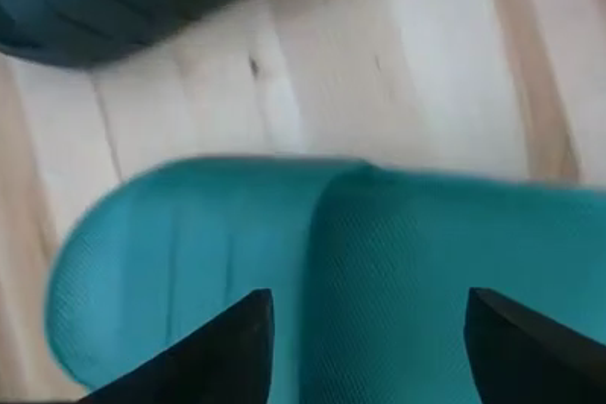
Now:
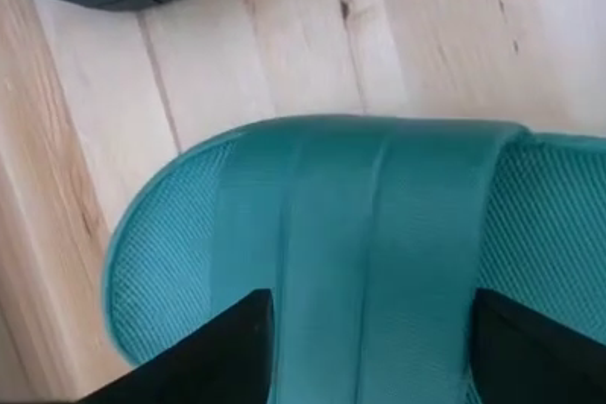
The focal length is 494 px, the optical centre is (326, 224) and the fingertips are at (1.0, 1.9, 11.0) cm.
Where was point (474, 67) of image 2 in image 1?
[357, 113]
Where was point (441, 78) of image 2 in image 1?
[331, 123]
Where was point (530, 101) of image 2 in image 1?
[403, 141]
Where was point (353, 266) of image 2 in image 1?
[223, 281]
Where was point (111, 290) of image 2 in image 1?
[52, 309]
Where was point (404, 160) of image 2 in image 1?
[260, 190]
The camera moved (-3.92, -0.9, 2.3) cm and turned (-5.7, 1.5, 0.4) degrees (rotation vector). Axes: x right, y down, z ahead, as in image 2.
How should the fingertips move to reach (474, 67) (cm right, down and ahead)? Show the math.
In image 1: (357, 113)
Lens distortion: small
With the camera's turn undone = (357, 113) rotated by (5.7, -1.5, -0.4) degrees = (344, 60)
Shift in x = 344 - 474 = -130 px
Pixels from centre = 344 - 326 = 18 px
Depth = (focal length × move right - pixels from centre × move ahead) / shift = (494 × (-3.92) - 18 × 2.3) / (-130) = (-1936.48 - 41.4) / (-130) = -1977.88 / (-130) = 15.2 cm
Right of the camera = (x - centre x) × depth / focal length = (474 - 326) × 15.2 / 494 = 4.6 cm
Down from the camera = (y - centre y) × depth / focal length = (67 - 224) × 15.2 / 494 = -4.8 cm
Offset = (right, down, depth) - fingertips = (4.6, -4.8, 15.2) - (1.0, 1.9, 11.0) = (3.6, -6.7, 4.2) cm
If I closed now, would that point be between the fingertips? no
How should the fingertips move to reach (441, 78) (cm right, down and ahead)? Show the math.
In image 1: (331, 123)
Lens distortion: small
With the camera's turn undone = (331, 123) rotated by (5.7, -1.5, -0.4) degrees = (317, 71)
Shift in x = 317 - 441 = -124 px
Pixels from centre = 317 - 326 = -9 px
Depth = (focal length × move right - pixels from centre × move ahead) / shift = (494 × (-3.92) - (-9) × 2.3) / (-124) = (-1936.48 - (-20.7)) / (-124) = -1915.78 / (-124) = 15.4 cm
Right of the camera = (x - centre x) × depth / focal length = (441 - 326) × 15.4 / 494 = 3.6 cm
Down from the camera = (y - centre y) × depth / focal length = (78 - 224) × 15.4 / 494 = -4.6 cm
Offset = (right, down, depth) - fingertips = (3.6, -4.6, 15.4) - (1.0, 1.9, 11.0) = (2.6, -6.5, 4.4) cm
If I closed now, would that point be between the fingertips? no
